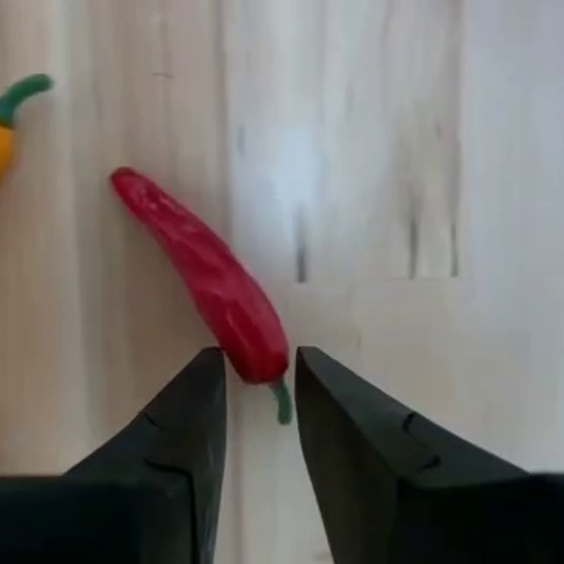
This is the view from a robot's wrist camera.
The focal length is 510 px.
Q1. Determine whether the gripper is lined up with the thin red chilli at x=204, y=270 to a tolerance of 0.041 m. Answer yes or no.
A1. Yes

